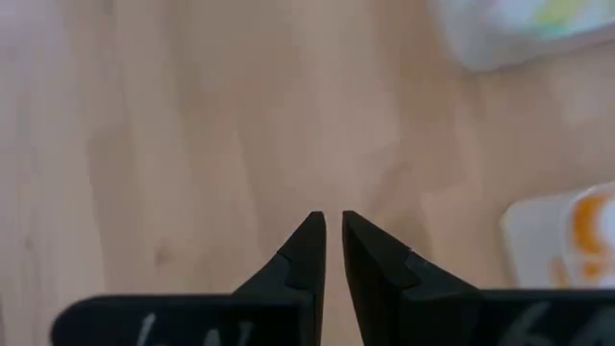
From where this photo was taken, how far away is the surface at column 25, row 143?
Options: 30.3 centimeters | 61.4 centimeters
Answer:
30.3 centimeters
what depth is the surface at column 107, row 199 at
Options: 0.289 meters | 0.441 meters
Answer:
0.289 meters
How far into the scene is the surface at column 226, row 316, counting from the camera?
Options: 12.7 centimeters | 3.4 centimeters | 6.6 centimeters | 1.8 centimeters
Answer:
3.4 centimeters
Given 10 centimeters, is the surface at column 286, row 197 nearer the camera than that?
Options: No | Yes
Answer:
No
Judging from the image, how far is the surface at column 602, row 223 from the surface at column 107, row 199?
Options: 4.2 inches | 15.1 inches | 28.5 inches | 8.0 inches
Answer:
15.1 inches
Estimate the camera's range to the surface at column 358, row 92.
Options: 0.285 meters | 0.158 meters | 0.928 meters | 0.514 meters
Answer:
0.285 meters
